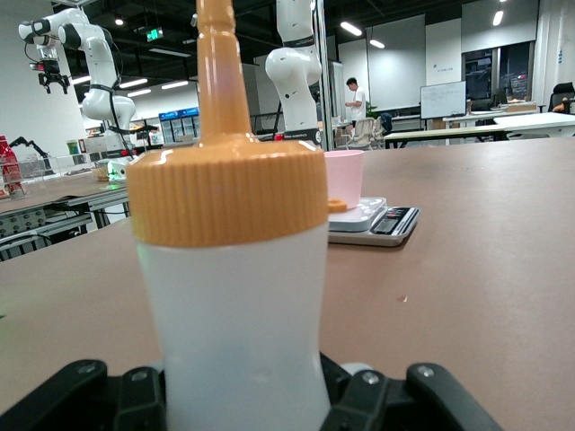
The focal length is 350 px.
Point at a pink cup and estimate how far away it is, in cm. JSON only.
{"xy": [344, 165], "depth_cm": 49.9}
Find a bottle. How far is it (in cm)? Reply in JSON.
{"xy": [228, 210], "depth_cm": 8.0}
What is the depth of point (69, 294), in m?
0.434
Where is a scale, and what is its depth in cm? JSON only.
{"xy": [374, 224], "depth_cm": 50.2}
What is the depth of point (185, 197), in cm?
7.9
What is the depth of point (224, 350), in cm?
9.0
